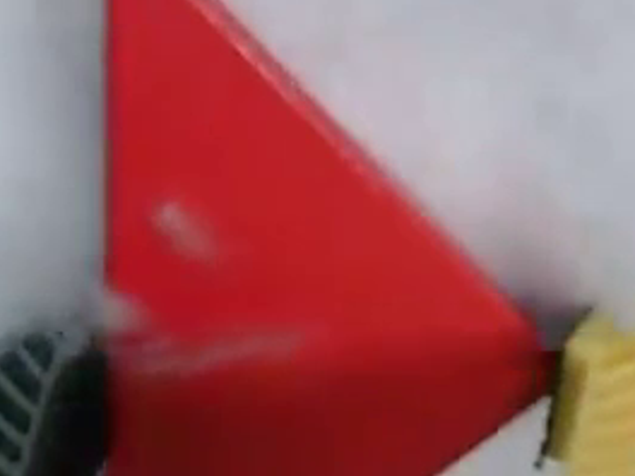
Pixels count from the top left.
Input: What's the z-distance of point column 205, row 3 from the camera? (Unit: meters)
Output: 0.099 m
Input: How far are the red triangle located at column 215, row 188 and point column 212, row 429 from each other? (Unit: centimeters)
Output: 2.7 cm
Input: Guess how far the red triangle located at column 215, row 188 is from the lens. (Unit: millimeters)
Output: 105 mm
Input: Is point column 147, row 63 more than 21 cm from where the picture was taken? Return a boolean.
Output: false
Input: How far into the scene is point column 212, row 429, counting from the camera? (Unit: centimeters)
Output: 11.6 cm
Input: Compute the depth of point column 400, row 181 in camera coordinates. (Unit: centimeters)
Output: 11.0 cm
